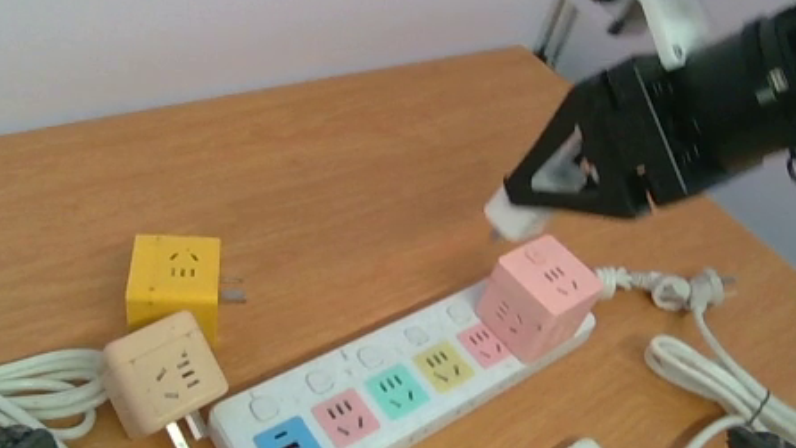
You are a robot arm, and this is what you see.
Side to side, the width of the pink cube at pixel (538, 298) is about 80 mm.
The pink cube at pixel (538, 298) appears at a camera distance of 474 mm.
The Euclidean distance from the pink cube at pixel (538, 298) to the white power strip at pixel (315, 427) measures 170 mm.
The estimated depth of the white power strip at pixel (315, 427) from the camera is 437 mm.
